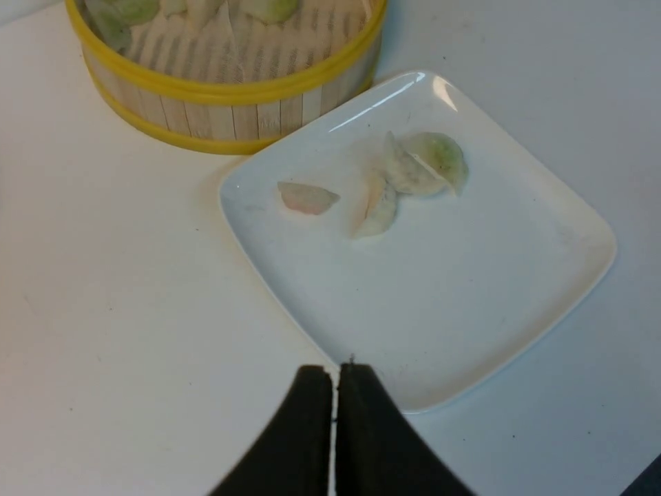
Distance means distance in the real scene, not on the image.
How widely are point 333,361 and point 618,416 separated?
0.642ft

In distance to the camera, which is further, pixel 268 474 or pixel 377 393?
pixel 377 393

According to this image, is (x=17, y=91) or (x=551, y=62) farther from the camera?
(x=551, y=62)

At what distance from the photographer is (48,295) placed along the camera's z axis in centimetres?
43.8

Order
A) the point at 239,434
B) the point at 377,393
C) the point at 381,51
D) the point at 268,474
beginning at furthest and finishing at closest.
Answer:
the point at 381,51
the point at 239,434
the point at 377,393
the point at 268,474

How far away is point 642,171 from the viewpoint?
0.532 metres

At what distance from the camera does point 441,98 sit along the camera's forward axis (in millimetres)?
543

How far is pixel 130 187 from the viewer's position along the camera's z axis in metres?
0.489

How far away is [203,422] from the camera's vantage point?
15.81 inches

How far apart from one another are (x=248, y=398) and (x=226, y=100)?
0.215 m

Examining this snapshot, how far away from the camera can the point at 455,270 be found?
468mm

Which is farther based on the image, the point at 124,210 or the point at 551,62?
the point at 551,62

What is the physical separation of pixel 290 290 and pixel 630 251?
0.877 ft

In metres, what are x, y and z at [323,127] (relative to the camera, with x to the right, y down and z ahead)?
(-0.005, -0.099, 0.513)

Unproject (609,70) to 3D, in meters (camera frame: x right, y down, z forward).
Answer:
(0.260, -0.166, 0.590)

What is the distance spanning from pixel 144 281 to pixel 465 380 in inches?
9.36

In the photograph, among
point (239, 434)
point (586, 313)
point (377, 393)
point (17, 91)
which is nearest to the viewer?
point (377, 393)

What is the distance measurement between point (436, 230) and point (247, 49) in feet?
0.728

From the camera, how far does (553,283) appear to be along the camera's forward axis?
46.8 centimetres

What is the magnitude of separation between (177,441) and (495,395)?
0.213 meters

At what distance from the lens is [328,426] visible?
0.094 metres

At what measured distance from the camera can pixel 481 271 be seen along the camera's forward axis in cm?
46.9

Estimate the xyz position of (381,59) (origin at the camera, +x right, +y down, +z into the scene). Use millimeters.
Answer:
(47, -174, 579)
